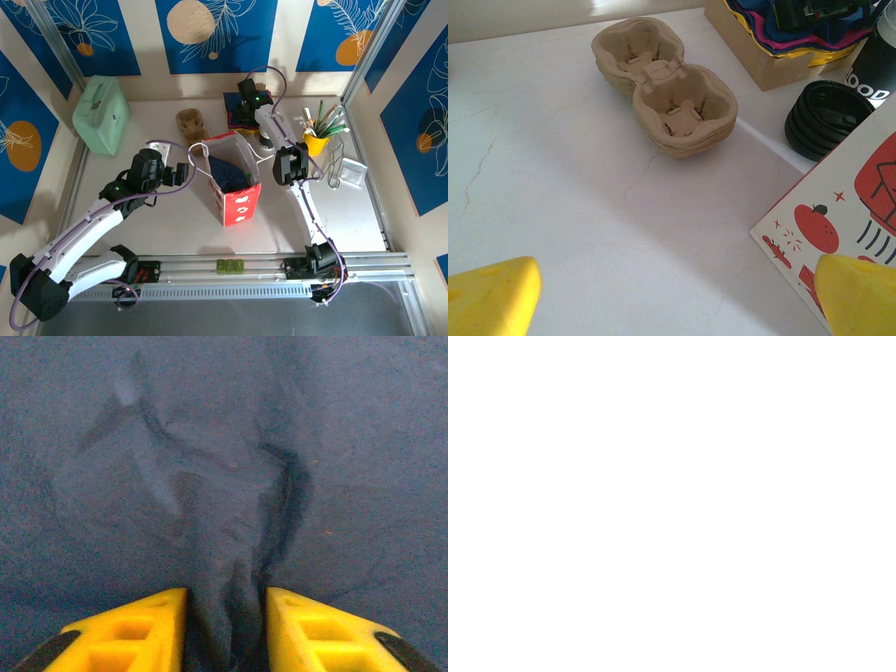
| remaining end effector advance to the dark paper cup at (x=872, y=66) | 30.6 cm |
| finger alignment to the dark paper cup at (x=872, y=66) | Right 25.4 cm, up 3.7 cm |
